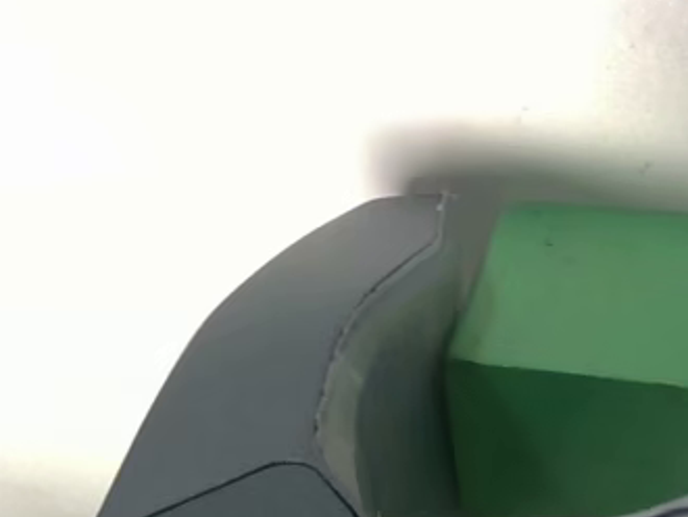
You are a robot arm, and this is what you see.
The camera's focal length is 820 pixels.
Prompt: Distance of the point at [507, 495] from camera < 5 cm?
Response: No.

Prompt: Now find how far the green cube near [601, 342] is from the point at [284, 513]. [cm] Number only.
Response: 5.2

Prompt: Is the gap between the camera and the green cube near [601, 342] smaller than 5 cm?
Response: No.

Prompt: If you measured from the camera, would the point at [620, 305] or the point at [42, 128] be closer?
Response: point at [620, 305]

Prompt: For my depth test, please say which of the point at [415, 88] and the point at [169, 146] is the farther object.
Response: point at [169, 146]

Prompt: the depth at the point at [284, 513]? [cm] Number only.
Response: 7.1

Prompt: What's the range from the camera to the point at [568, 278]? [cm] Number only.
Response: 11.5

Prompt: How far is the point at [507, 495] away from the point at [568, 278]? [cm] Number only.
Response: 3.3

